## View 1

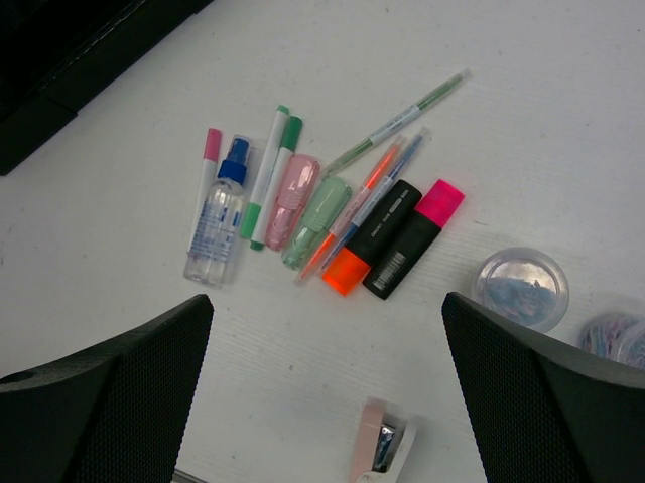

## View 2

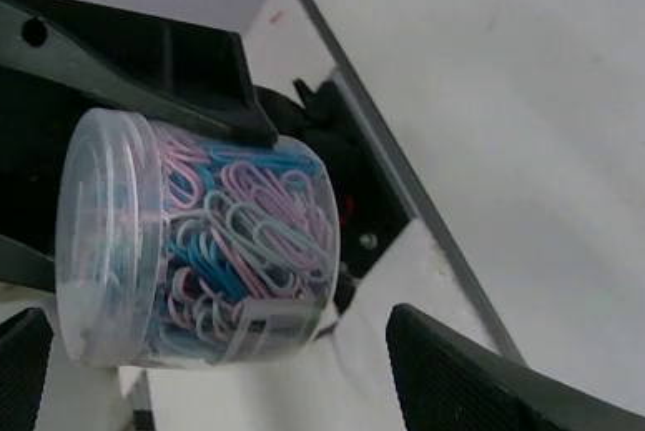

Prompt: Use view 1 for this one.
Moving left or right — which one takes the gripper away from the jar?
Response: left

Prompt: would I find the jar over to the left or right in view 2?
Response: left

